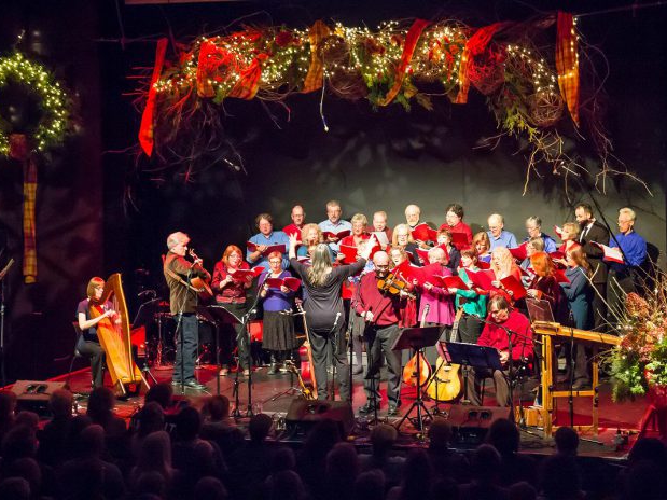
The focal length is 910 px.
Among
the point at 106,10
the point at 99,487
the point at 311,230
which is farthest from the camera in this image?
the point at 106,10

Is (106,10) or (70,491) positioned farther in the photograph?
(106,10)

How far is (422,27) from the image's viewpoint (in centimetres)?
1112

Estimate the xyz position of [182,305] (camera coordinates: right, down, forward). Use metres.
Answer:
(-1.71, 0.63, 10.31)

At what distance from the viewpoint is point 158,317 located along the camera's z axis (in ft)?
39.4

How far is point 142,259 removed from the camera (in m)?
13.4

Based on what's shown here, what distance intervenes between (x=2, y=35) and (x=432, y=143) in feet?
19.1

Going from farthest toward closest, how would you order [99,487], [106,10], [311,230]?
[106,10], [311,230], [99,487]

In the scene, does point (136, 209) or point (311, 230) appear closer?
point (311, 230)

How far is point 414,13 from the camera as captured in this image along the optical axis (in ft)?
40.7

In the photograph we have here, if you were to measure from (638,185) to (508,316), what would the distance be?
4.12m

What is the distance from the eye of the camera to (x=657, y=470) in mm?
4939

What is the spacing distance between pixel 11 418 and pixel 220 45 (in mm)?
6246

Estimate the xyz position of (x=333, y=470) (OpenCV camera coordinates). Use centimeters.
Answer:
(0, 126, 519)

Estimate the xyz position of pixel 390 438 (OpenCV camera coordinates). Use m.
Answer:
(0.36, 1.20, 5.79)

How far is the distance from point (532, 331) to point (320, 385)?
2.17 metres

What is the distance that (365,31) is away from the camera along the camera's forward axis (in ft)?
37.7

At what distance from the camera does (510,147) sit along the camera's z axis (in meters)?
12.7

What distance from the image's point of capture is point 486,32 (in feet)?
36.3

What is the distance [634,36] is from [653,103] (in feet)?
3.03

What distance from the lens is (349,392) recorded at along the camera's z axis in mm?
9163

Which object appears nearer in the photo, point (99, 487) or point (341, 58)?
point (99, 487)

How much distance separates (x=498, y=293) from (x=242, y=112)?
5.45 metres
